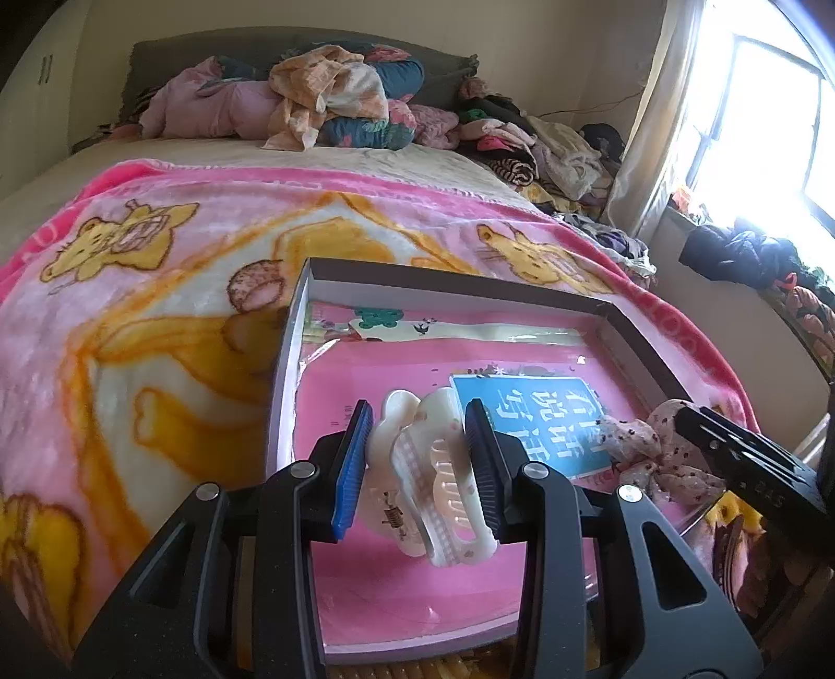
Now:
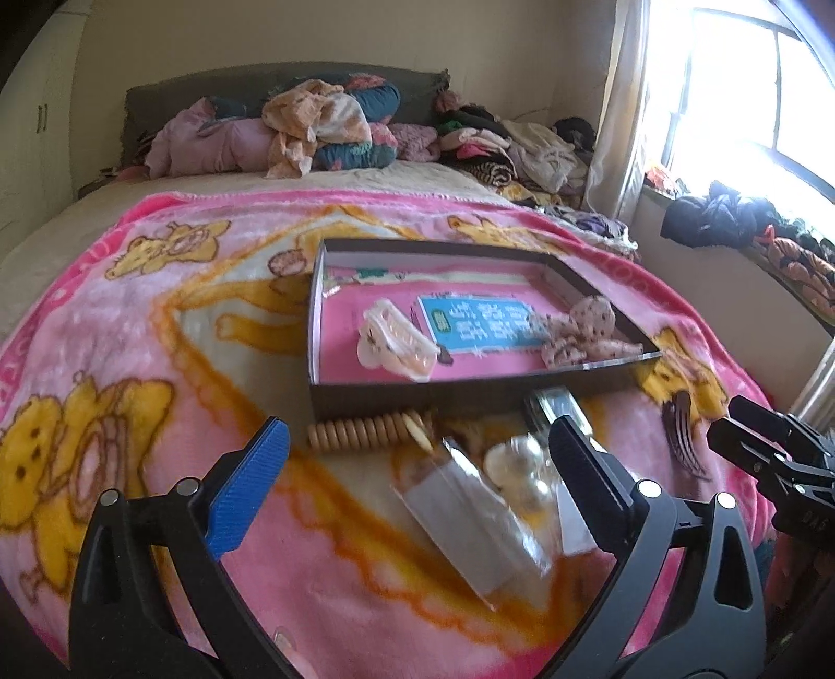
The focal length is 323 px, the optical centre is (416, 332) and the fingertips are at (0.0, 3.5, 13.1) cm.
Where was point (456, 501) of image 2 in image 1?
out of view
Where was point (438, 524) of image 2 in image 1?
out of view
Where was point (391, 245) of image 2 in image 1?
[409, 276]
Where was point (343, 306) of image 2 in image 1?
[331, 386]
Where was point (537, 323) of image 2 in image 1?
[610, 431]
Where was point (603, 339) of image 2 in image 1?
[685, 466]
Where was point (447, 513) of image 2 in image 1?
out of view
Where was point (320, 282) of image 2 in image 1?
[297, 334]
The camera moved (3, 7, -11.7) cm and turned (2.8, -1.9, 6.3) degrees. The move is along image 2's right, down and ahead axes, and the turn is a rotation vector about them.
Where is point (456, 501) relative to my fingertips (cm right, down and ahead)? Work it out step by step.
Match in image 1: out of view, so can't triangulate
Depth by eye ≈ 14.2 cm
Right of the camera ≈ 1.9 cm
Down from the camera ≈ 8.3 cm
Offset = (right, down, depth) - fingertips = (1.9, 8.3, 14.2) - (0.0, 3.5, 13.1) = (1.9, 4.8, 1.1) cm
Between the fingers? no
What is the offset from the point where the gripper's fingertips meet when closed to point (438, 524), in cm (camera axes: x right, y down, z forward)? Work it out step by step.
Match in image 1: out of view, so can't triangulate
Depth by eye ≈ 13.8 cm
Right of the camera ≈ 1.1 cm
Down from the camera ≈ 9.4 cm
Offset = (right, down, depth) - fingertips = (1.1, 9.4, 13.8) - (0.0, 3.5, 13.1) = (1.1, 5.9, 0.7) cm
Between the fingers? no
